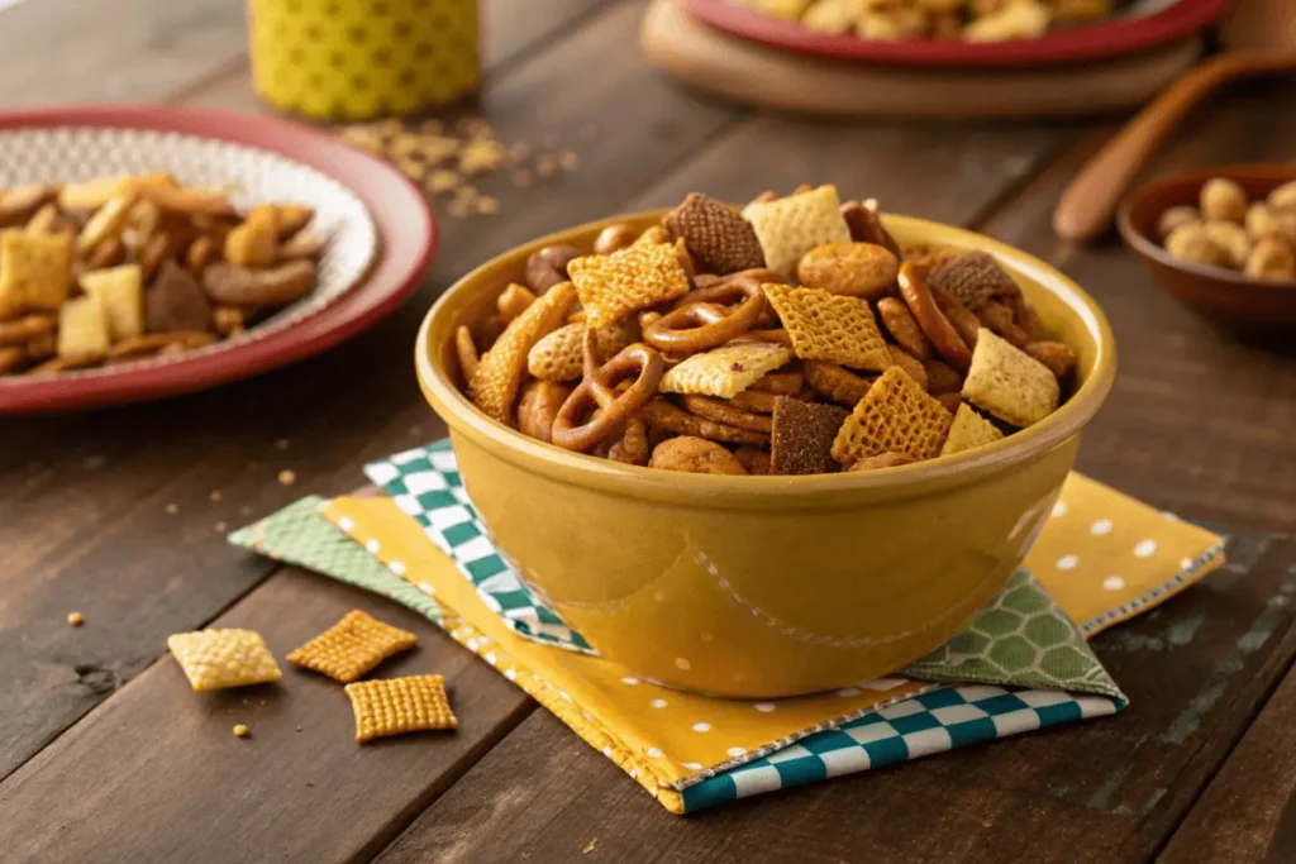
**Question:** Tell me how far into the scene the teal checkered napkin seen at (976,653) sits, measured from the camera.
**Answer:** 0.57 m

**Question:** In this image, is point (613,504) over 0.8 m away from the camera? (Y/N)
**Answer:** N

**Question:** Range to the yellow ceramic container seen at (767,534)?
**Answer:** 0.52 m

**Question:** the depth at the yellow polka dot napkin seen at (724,735)?
**Answer:** 0.55 m

**Question:** How far is point (319,700) from me, looking through this camera?
**Answer:** 0.57 m

**Question:** Tell me how far into the scene point (453,687) sits, measured from the camera.
**Answer:** 0.57 m

**Question:** How far is the yellow ceramic container seen at (767,534) located from point (453,687)?
**Answer:** 0.10 m

